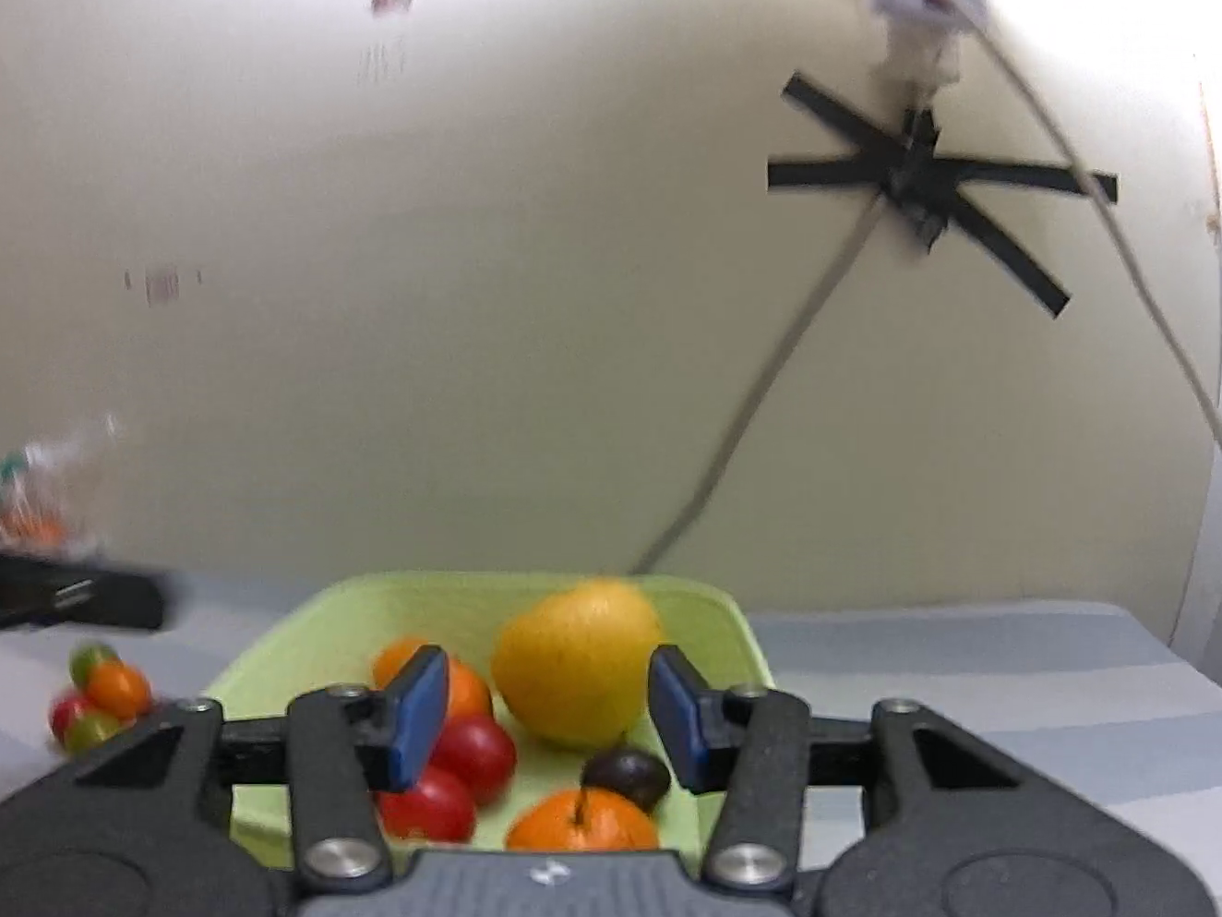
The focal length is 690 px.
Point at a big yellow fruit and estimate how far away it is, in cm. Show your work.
Location: (576, 673)
Opposite edges: (511, 716), (660, 619)
Size in the image = sqrt((660 - 511)^2 + (716 - 619)^2) = 178 px
Real size: about 6.5 cm
Distance = focal length * real size / size in the image = 690 * 6.5 / 178 = 25.2 cm
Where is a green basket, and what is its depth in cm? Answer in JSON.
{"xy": [341, 618], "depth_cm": 28.1}
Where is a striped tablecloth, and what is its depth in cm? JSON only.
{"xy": [977, 673], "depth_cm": 28.4}
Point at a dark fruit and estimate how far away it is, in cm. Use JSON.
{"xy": [627, 775], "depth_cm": 20.2}
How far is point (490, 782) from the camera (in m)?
0.214
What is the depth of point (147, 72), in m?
0.399
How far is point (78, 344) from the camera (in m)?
0.472
